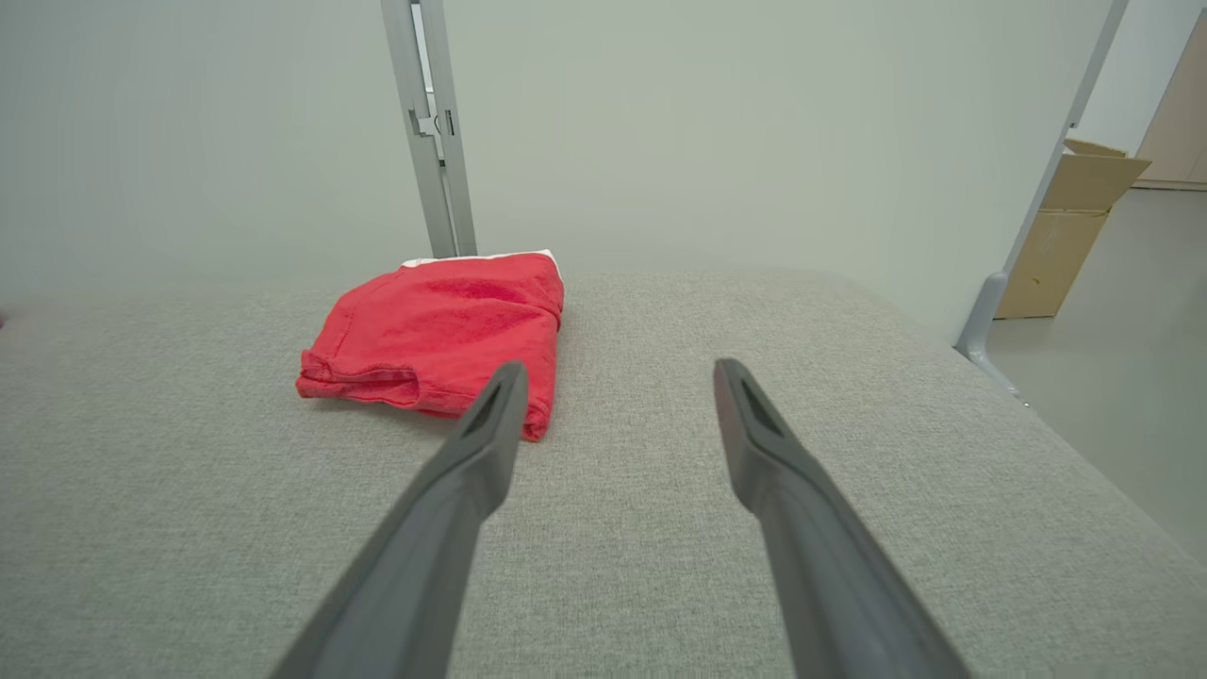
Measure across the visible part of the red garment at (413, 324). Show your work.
True size ≈ 15.2 cm
Edge pixels: (334, 309), (555, 351)
Size in the image = √((555 − 334)² + (351 − 309)²) = 225 px
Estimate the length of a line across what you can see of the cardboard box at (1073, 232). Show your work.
True size ≈ 46.2 cm
Edge pixels: (1039, 316), (1109, 148)
Size in the image = √((1109 − 1039)² + (316 − 148)²) = 182 px
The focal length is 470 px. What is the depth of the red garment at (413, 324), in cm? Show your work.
Distance from the camera = focal length × true size / size in the image = 470 × 15.2 / 225 = 31.8 cm
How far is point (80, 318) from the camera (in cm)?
40.6
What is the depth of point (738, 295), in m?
0.45
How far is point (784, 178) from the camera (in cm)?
74.3
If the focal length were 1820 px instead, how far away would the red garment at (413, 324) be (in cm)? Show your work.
Distance from the camera = focal length × true size / size in the image = 1820 × 15.2 / 225 = 123.0 cm
